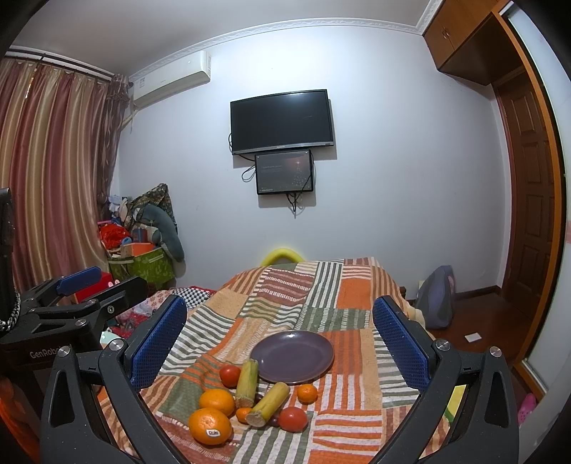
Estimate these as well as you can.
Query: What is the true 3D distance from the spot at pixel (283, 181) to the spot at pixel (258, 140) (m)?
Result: about 0.351m
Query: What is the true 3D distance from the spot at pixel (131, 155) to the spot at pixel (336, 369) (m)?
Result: about 2.360m
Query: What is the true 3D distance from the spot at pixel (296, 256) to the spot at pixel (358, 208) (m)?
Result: about 0.562m
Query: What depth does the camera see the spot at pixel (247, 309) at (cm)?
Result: about 68.3cm
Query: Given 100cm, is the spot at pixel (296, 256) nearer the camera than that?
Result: no
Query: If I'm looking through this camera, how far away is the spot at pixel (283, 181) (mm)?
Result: about 1463mm
